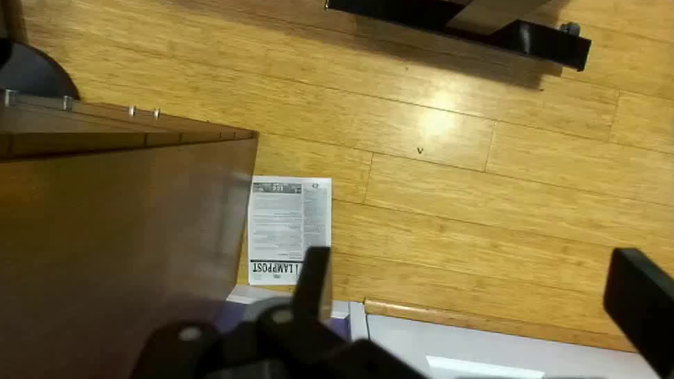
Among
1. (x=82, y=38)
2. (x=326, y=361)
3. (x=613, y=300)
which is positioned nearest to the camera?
(x=326, y=361)

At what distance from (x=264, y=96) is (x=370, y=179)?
30.5 cm

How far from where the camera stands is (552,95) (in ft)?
3.829

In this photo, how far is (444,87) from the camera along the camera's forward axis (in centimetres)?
116.6

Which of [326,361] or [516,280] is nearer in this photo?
[326,361]

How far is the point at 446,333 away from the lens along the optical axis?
4.252 feet

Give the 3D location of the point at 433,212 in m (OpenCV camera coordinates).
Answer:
(0.234, 0.056, 1.225)

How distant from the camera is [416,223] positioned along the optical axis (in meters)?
1.230

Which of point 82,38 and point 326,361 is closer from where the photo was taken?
point 326,361

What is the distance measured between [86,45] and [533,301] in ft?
3.922

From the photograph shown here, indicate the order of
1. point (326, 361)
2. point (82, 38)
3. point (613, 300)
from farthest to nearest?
1. point (82, 38)
2. point (613, 300)
3. point (326, 361)

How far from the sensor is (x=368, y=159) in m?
1.198

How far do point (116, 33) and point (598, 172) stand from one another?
113.5 centimetres

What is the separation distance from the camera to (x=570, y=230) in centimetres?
122.6

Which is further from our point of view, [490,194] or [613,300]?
[490,194]

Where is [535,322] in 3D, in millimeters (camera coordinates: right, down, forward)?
(504, 338, 1254)

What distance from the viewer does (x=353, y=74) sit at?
1160 mm

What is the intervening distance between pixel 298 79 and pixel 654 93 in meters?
0.822

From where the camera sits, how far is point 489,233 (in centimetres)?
123.3

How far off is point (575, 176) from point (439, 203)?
1.100ft

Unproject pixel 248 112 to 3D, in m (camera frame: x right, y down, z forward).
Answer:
(-0.196, -0.172, 1.173)

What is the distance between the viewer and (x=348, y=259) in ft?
4.086

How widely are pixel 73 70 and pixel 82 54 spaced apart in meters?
0.041
